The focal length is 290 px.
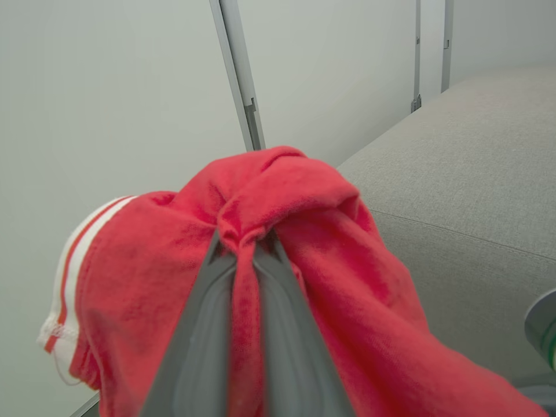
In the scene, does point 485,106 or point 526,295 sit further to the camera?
point 485,106

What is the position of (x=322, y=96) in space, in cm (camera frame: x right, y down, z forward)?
(14.3, -36.2, 91.7)

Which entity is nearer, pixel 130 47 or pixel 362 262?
pixel 362 262

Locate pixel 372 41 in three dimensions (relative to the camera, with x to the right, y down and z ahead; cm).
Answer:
(35.0, -61.9, 105.6)

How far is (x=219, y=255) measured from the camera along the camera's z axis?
0.260 ft

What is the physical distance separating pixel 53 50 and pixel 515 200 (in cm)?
70.4

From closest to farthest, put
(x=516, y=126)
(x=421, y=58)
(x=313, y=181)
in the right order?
(x=313, y=181) → (x=516, y=126) → (x=421, y=58)

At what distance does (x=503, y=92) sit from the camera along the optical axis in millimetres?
750

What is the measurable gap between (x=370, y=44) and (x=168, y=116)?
0.867 meters

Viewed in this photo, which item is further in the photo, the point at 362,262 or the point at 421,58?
the point at 421,58

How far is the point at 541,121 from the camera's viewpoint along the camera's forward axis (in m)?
0.564

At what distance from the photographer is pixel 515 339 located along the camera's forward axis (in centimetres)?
38.6

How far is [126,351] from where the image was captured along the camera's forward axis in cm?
9.7

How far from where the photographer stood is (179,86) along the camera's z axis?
553 mm

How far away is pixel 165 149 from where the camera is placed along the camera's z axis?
56.2 cm

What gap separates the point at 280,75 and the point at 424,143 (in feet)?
1.324

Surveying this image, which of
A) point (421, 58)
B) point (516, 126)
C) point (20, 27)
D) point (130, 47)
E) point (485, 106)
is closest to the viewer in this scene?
point (20, 27)

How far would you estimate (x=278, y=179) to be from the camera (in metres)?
0.089

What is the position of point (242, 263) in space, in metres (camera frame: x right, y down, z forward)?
(-0.009, 0.014, 0.074)

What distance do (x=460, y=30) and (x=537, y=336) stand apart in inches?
60.75

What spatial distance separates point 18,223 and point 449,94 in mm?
1118

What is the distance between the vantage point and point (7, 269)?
40.3cm

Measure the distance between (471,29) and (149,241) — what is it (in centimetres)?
161.6
